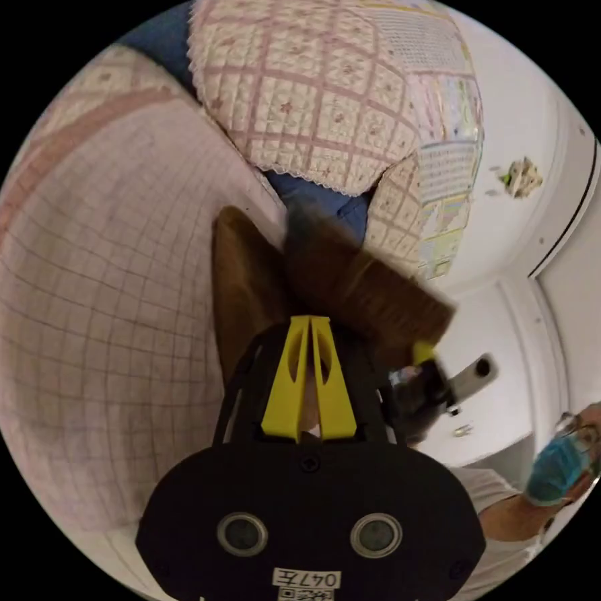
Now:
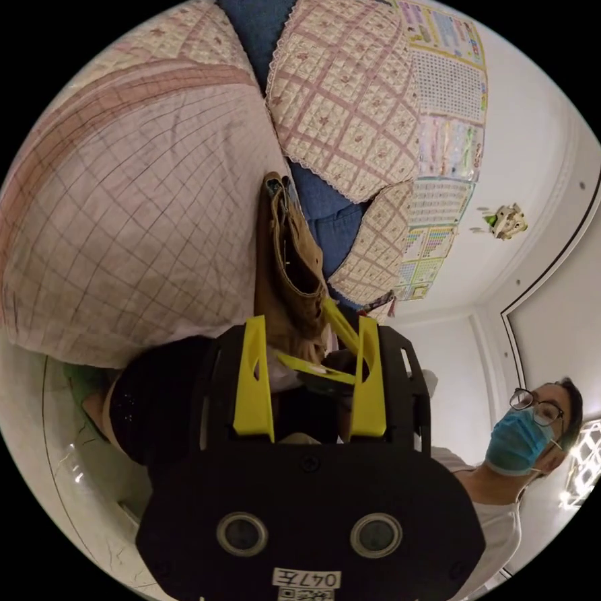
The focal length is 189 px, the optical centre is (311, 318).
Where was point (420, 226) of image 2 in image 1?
[432, 200]
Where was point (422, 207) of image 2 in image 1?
[431, 179]
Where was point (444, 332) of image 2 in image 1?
[474, 306]
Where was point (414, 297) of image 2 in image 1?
[437, 274]
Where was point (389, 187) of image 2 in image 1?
[392, 167]
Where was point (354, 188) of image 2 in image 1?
[350, 180]
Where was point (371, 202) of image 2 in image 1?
[374, 190]
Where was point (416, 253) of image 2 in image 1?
[433, 229]
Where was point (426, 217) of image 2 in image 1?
[436, 189]
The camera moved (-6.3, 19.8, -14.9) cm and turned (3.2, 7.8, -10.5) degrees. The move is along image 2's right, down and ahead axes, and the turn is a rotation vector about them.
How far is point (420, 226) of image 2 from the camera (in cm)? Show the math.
In image 1: (432, 200)
Lens distortion: too large to triangulate
Estimated depth: about 203.5 cm
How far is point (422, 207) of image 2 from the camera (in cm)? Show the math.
In image 1: (431, 179)
Lens distortion: too large to triangulate
Estimated depth: about 178.3 cm
